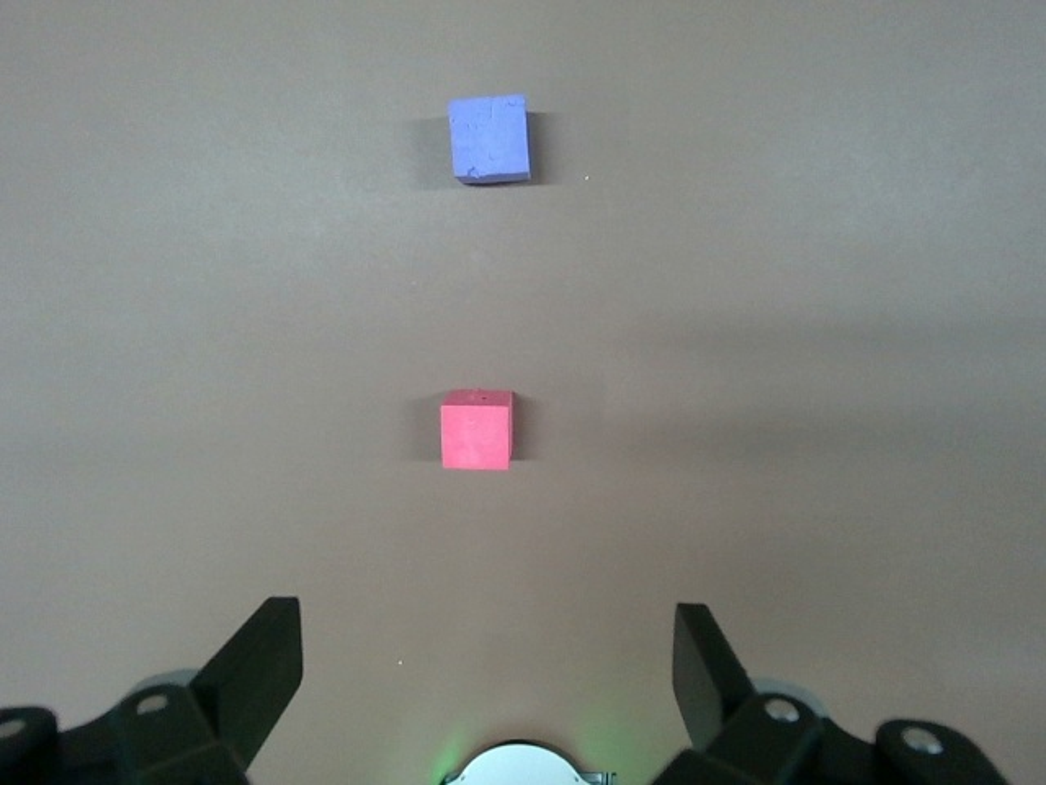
Find the true width of the pinkish-red matte cube at (x=474, y=416). Answer: 6.1 centimetres
Set the gripper width for the bluish-purple cube at (x=487, y=126): how wide is it? Answer: 6.0 centimetres
The bluish-purple cube at (x=487, y=126) from the pinkish-red matte cube at (x=474, y=416), distance? Answer: 23.8 centimetres
What distance is the pinkish-red matte cube at (x=474, y=416) from the camera at? Answer: 55.6 centimetres
